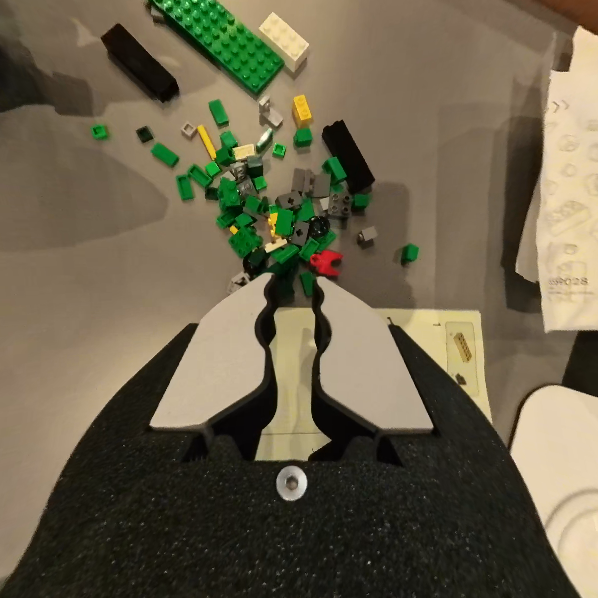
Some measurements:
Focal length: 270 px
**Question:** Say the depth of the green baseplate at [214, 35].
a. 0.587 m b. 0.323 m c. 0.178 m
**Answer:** c

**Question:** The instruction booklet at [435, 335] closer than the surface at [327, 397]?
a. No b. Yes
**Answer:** a

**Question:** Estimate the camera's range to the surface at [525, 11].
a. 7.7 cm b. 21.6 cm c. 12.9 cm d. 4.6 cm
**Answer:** b

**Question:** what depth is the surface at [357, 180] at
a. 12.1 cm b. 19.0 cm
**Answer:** b

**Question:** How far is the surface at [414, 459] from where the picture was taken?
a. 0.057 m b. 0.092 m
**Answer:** a

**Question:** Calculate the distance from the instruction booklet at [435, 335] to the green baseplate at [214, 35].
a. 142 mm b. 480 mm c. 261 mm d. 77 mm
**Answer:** c

